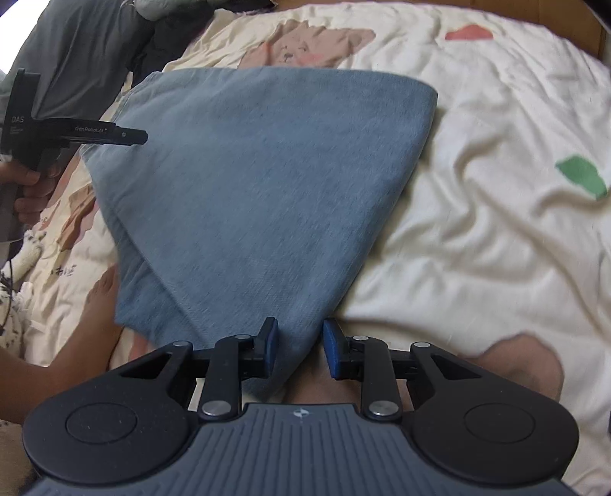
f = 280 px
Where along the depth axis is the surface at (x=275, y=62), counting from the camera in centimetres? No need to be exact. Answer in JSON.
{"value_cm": 32}
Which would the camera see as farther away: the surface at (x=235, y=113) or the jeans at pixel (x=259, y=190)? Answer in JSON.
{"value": "surface at (x=235, y=113)"}
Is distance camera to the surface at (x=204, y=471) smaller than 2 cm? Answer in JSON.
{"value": false}
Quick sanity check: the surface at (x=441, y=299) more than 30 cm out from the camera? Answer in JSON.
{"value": false}
